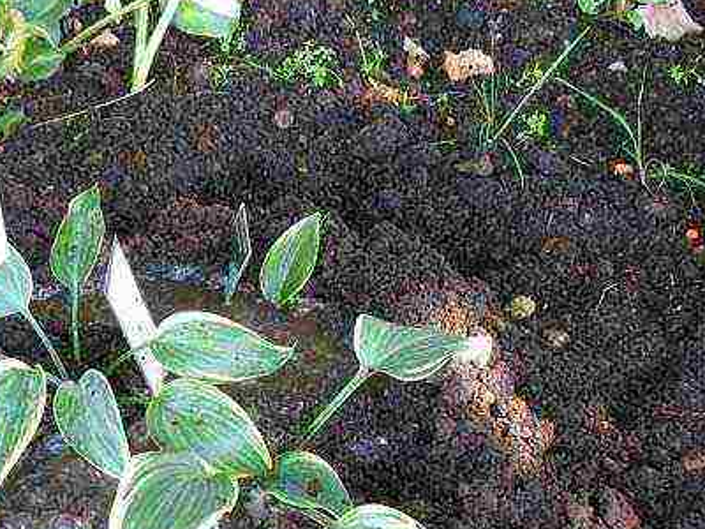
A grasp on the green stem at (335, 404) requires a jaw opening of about 0.007 meters.
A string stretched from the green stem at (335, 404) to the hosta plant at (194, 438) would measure 0.099 meters.
